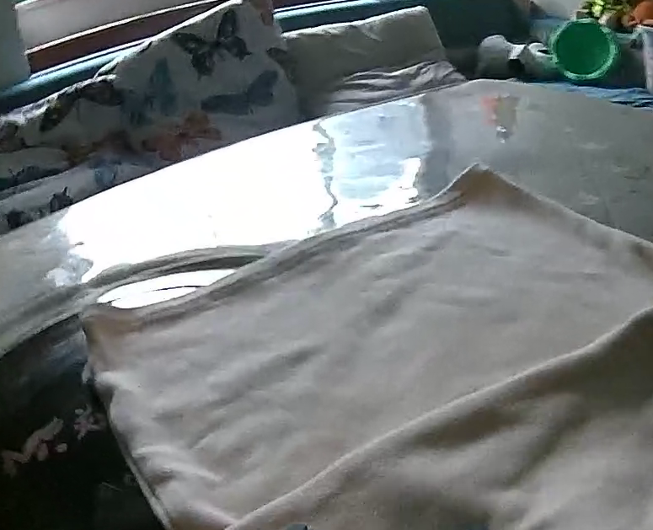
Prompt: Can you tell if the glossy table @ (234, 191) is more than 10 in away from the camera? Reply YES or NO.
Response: YES

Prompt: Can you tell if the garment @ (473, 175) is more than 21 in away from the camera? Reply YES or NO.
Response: NO

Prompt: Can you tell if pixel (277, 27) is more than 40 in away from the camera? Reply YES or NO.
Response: YES

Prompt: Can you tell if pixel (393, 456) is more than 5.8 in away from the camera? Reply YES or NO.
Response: YES

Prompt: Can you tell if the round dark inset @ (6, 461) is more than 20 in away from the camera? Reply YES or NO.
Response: NO

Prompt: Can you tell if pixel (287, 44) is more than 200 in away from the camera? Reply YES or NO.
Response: NO

